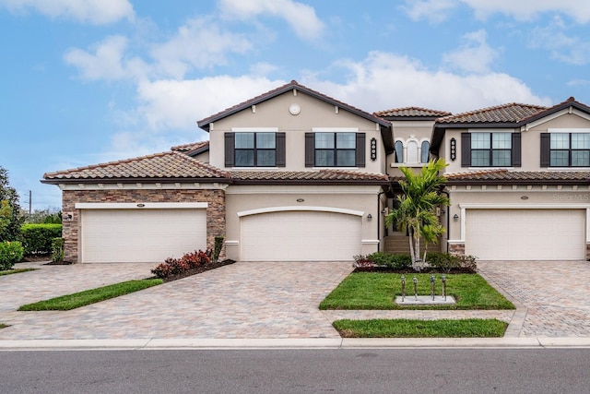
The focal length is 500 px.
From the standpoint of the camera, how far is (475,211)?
2130 cm

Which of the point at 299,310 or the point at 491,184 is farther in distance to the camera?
the point at 491,184

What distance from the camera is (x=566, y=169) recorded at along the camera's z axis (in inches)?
864

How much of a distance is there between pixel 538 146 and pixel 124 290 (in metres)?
18.3

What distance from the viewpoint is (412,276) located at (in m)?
15.6

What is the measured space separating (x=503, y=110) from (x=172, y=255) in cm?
1671

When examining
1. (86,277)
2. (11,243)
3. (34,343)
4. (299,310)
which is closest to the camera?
(34,343)

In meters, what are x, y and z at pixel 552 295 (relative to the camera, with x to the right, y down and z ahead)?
(6.30, 2.41, 12.26)

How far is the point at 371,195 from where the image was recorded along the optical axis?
21.0m

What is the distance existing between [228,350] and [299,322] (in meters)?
1.94

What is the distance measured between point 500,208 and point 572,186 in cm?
299

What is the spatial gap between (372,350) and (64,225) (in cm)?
1670

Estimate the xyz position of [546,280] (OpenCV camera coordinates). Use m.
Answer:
(7.55, 2.49, 15.08)

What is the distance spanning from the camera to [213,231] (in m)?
20.3

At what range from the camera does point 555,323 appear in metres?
9.23

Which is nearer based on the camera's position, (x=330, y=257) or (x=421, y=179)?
(x=421, y=179)

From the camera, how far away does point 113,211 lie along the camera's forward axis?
20.8 metres

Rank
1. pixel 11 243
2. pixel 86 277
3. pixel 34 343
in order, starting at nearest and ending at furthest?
pixel 34 343
pixel 86 277
pixel 11 243

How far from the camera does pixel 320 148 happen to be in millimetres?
22109

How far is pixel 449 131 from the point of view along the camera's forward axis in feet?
74.0

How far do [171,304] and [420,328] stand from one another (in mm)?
5711

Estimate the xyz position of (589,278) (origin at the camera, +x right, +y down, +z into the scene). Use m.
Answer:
(9.05, 2.49, 15.41)

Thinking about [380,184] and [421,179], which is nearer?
[421,179]
